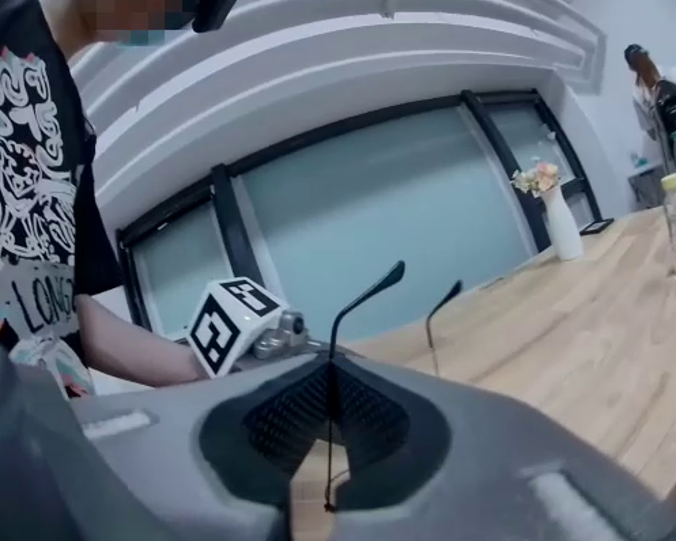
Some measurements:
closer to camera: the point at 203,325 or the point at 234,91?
the point at 203,325
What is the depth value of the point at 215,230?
1074 mm
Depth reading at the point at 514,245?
1059 mm
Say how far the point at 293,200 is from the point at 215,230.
495 mm
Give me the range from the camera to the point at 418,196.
1064 mm
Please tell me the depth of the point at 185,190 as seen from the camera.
996 mm
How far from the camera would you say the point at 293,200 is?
1071 mm
